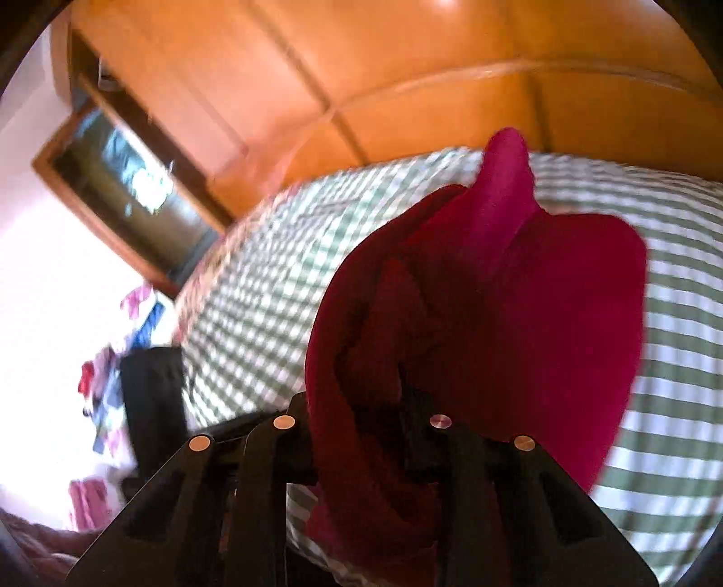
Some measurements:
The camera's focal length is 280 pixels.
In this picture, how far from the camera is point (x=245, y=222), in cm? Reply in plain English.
The depth of point (x=245, y=222) is 67 centimetres.
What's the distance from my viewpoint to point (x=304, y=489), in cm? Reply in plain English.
Measured from the camera, point (x=304, y=489) is 19 centimetres away.
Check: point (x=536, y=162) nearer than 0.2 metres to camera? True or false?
false
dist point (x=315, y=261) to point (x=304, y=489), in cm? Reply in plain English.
The Euclidean distance from point (x=315, y=261) to point (x=304, y=489) measures 29 centimetres.
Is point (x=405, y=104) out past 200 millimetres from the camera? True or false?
true
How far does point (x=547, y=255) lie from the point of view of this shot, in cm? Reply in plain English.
Point (x=547, y=255) lies at roughly 18 centimetres from the camera.
